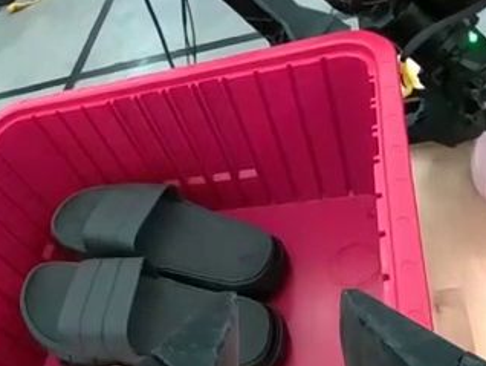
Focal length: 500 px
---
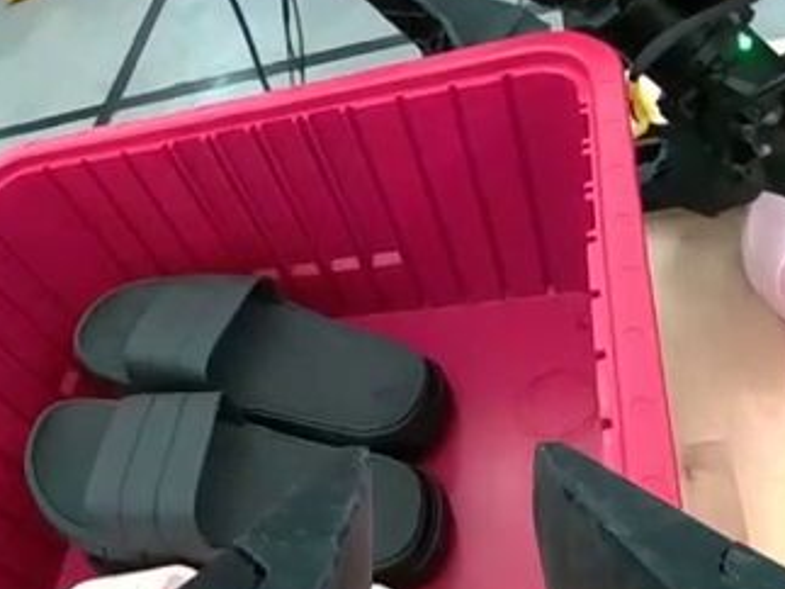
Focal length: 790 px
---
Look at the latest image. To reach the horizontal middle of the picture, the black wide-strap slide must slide right.
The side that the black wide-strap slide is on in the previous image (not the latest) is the left.
